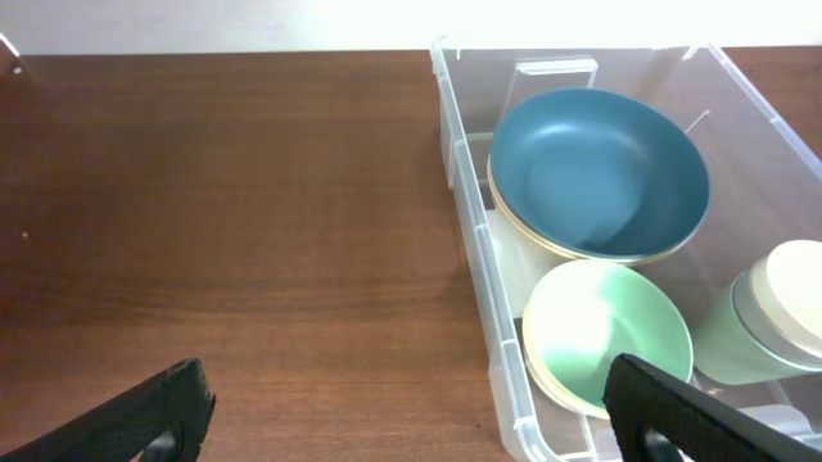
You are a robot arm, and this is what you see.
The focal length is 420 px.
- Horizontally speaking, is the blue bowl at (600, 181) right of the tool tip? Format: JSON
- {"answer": true}
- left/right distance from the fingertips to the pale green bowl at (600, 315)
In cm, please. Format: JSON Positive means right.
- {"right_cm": 17.1}
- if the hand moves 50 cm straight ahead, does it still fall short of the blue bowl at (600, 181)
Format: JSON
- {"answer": false}
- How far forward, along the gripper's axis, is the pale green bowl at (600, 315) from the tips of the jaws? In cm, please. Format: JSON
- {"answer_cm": 23.6}
